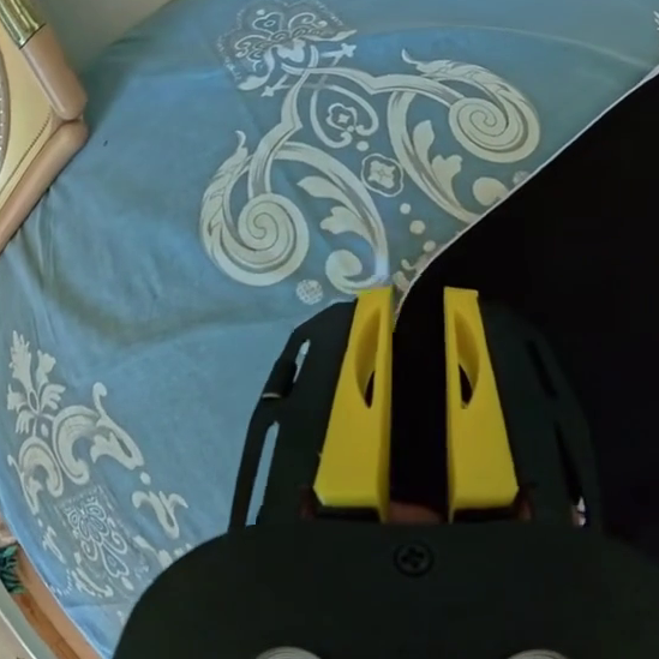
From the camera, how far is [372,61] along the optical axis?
201 millimetres

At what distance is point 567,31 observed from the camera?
0.535 feet

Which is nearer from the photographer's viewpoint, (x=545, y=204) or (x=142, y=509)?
(x=545, y=204)

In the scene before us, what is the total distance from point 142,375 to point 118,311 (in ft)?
0.17

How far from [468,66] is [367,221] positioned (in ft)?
0.47

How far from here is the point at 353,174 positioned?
20.2cm

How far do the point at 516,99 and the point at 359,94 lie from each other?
0.11 meters

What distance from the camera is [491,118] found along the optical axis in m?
0.18

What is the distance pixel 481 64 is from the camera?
0.18 metres

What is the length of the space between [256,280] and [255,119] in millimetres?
119

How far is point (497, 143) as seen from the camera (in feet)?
0.59

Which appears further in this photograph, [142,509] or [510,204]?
[142,509]

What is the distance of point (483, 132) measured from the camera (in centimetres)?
18.3

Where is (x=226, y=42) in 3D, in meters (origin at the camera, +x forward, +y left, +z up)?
(0.230, 0.108, 0.243)

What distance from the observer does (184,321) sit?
22.6 cm

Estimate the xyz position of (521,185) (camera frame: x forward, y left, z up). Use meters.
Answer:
(0.178, -0.119, 0.092)

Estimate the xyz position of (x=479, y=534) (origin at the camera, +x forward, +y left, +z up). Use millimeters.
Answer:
(49, -24, -36)

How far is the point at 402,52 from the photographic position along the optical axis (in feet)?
0.64

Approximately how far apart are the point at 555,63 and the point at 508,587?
31.2 cm

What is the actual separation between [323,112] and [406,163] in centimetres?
7.2

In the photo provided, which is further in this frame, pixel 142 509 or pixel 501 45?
pixel 142 509
